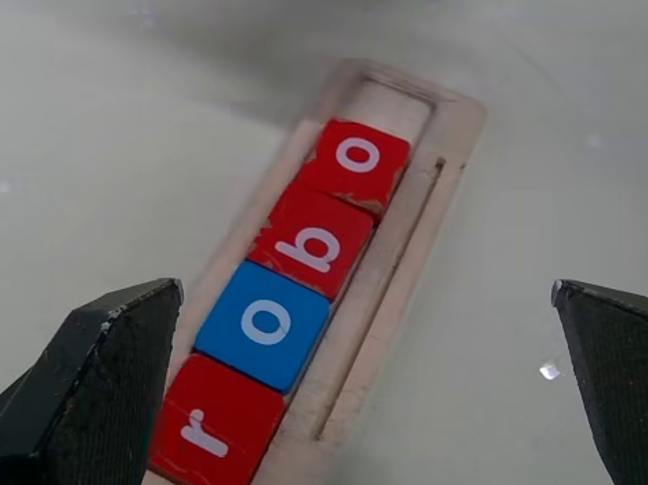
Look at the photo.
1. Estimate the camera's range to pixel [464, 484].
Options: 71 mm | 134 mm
134 mm
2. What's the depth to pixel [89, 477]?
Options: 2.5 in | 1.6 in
2.5 in
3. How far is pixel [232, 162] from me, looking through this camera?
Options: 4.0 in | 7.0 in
7.0 in
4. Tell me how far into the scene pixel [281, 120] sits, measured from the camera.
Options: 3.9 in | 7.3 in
7.3 in
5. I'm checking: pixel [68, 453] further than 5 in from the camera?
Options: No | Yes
No
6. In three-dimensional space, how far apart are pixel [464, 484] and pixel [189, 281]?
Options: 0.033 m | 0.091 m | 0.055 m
0.091 m
